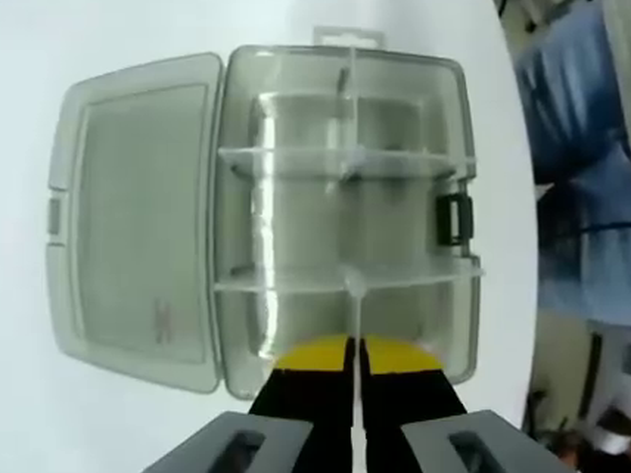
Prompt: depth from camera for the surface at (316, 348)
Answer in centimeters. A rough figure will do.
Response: ~10 cm

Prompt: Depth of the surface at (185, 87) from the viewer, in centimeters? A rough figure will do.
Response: ~15 cm

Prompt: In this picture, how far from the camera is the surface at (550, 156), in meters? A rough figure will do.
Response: ~0.29 m

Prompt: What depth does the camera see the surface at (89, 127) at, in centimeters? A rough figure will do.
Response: ~15 cm

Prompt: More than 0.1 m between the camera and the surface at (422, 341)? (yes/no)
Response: yes

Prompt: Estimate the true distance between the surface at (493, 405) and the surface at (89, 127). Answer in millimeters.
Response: ~333 mm

